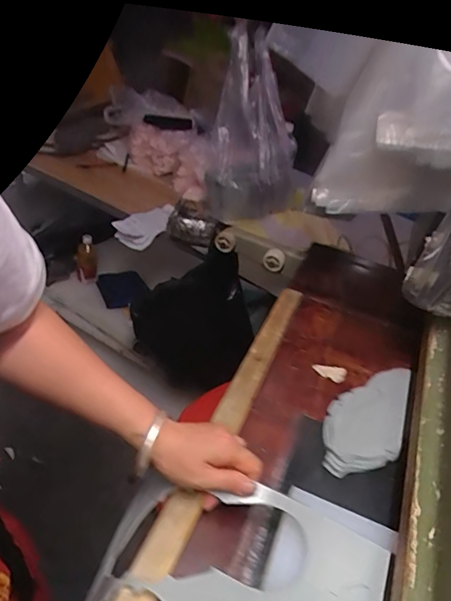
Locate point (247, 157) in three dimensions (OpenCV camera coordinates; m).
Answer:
(0.058, -0.369, 1.147)

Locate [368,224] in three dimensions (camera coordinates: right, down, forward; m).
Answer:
(0.341, -0.182, 1.064)

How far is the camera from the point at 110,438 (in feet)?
4.206

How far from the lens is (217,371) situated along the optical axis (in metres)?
1.092

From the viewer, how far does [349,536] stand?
421 mm

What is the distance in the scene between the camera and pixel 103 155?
140.9 centimetres

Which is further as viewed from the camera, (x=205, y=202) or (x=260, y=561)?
(x=205, y=202)

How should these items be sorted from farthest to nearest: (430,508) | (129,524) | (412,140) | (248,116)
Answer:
(248,116)
(412,140)
(129,524)
(430,508)

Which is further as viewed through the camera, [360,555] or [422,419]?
[422,419]

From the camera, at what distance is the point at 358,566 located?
15.90 inches

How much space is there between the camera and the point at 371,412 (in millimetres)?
567

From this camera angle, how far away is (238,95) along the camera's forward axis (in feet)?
3.404

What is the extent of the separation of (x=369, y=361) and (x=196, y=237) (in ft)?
1.468

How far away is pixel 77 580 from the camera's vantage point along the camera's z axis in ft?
3.898

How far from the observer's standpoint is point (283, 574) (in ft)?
1.290

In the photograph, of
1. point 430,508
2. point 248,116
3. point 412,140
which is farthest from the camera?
point 248,116

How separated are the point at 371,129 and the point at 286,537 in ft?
1.541

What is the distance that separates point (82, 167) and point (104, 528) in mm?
1073

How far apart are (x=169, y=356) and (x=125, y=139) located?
70.4 cm

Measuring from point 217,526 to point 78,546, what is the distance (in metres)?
0.978

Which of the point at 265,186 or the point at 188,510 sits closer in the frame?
the point at 188,510

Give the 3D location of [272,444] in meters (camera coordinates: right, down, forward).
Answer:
(0.054, 0.169, 0.521)

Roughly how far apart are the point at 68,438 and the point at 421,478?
1100 millimetres
